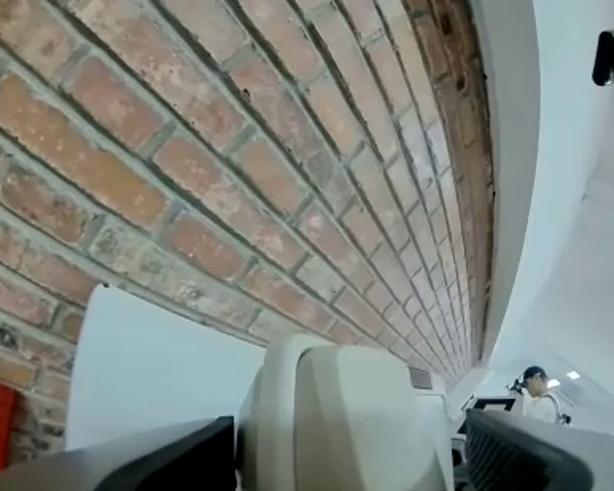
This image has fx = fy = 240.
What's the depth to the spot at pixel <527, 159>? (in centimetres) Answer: About 41.6 centimetres
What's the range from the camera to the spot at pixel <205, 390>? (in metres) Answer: About 0.226 metres
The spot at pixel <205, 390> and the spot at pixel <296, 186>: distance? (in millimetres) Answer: About 272 millimetres
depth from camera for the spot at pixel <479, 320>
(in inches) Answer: About 48.0 inches
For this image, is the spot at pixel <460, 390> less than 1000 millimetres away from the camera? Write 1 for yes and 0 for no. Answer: 0
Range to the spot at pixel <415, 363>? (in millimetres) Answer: About 896 millimetres
